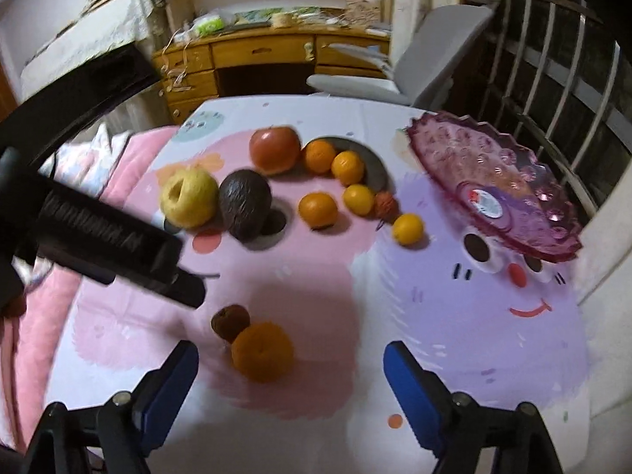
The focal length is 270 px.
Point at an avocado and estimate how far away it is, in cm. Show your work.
Location: (245, 189)
Edges: (219, 205), (271, 205)
Size in the image = 271 - 219 = 52 px
Actual size ≈ 5.1 cm
Depth = focal length · actual size / size in the image = 270 · 5.1 / 52 = 26.5 cm
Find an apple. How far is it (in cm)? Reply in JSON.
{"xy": [189, 193], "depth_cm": 24.9}
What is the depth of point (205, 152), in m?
0.374
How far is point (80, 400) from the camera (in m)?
0.188
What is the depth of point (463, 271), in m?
0.241
